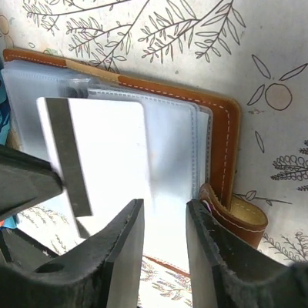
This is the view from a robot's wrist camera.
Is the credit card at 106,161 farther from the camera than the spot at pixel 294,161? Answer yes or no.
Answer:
yes
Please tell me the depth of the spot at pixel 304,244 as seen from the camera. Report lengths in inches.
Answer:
about 4.9 inches
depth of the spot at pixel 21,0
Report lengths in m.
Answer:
about 0.183 metres
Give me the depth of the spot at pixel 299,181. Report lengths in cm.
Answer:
about 11.7 centimetres
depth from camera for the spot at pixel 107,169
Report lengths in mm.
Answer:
about 167 millimetres
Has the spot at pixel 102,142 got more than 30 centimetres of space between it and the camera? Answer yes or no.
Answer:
no
